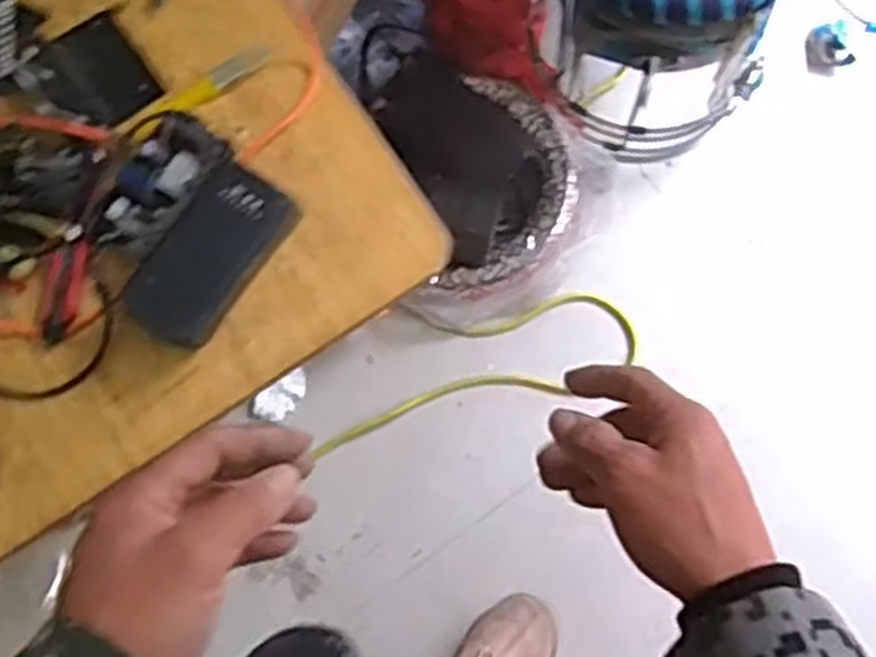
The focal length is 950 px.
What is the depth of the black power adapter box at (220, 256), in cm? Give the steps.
Edges: (265, 179), (149, 335)
Real size ≈ 16.8 cm
Size in the image = sqrt((265 - 149)^2 + (335 - 179)^2) = 194 px
Depth = focal length * real size / size in the image = 950 * 16.8 / 194 = 82.3 cm
